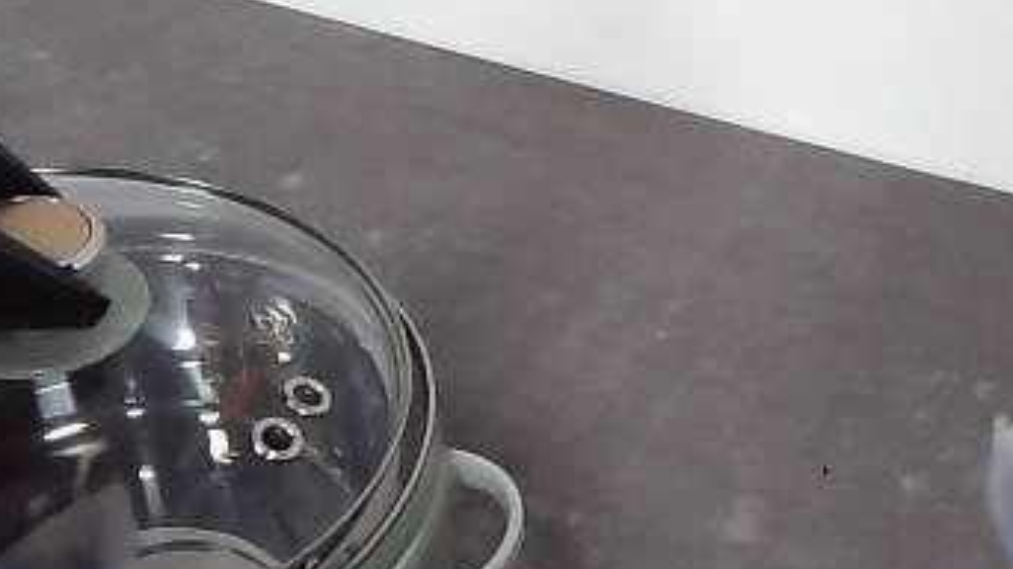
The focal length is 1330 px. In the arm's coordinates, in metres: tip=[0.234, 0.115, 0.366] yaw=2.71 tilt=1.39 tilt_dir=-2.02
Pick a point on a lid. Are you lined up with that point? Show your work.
Lid: at (250, 413)
Where the gripper would land if lowered straight down: below the image
Gap right in the image ~ -0.107 m
Gap up in the image ~ 0.313 m
Image right, in the arm's axes = (cos(yaw), sin(yaw)) = (cos(2.71), sin(2.71)) = (-0.908, 0.418)
Image up, in the arm's axes = (-sin(yaw), cos(yaw)) = (-0.418, -0.908)
Move = gap right * image right + gap up * image up = -0.107 * (-0.908, 0.418) + 0.313 * (-0.418, -0.908) = (-0.034, -0.329) m
Goal = tip + move = (0.234, 0.115) + (-0.034, -0.329) = (0.200, -0.214) m
Length of the move = sqrt((-0.034)**2 + (-0.329)**2) = 0.331 m
Lined up (within 0.02 m)? 0.331 >= 0.02, so no
